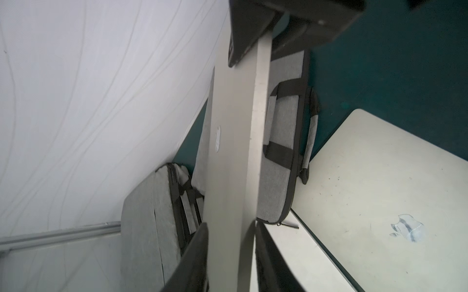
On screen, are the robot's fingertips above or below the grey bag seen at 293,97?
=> In the camera image, the robot's fingertips are below the grey bag seen at 293,97.
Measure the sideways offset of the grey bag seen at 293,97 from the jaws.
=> For the grey bag seen at 293,97: 127 mm right.
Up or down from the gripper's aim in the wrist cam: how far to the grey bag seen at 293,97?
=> Should be 12 mm up.
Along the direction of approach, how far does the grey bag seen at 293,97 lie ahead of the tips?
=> 277 mm in the pointing direction.
